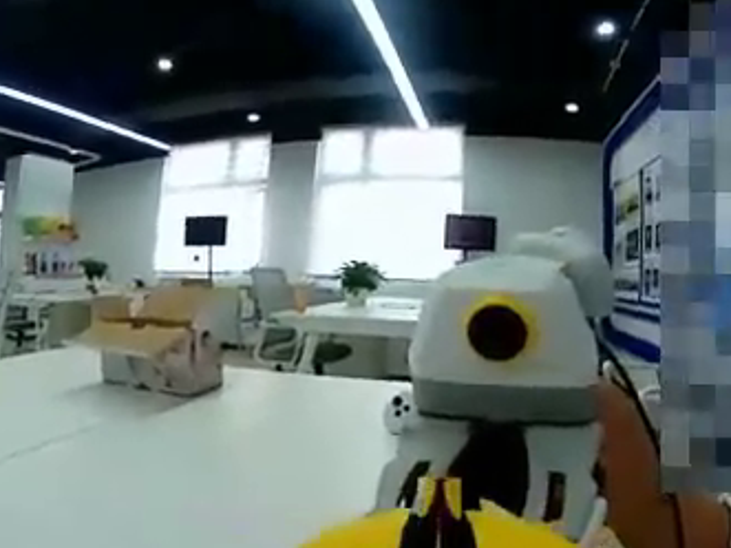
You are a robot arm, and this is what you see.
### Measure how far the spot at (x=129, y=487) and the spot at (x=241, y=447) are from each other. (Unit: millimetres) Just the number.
178

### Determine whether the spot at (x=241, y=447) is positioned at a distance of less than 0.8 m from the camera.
Yes.

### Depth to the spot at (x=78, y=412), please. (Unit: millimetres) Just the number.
631

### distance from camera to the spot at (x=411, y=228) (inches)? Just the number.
187.0

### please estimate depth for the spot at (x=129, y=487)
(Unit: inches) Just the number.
16.7

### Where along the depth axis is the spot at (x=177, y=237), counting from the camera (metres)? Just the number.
5.376

